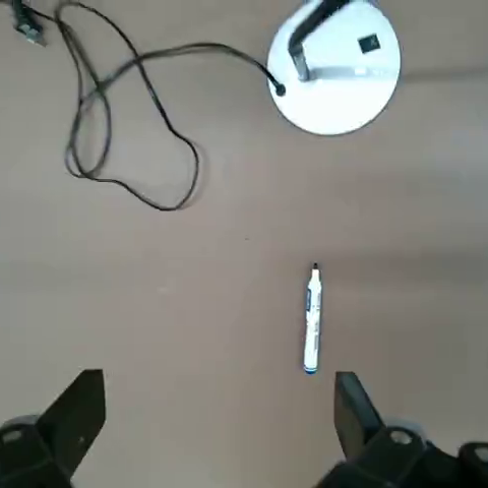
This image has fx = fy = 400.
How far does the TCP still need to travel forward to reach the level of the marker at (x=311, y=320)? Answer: 30.9 cm.
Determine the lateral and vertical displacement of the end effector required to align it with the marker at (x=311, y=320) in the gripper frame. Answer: 8.5 cm to the right, then 7.4 cm down.
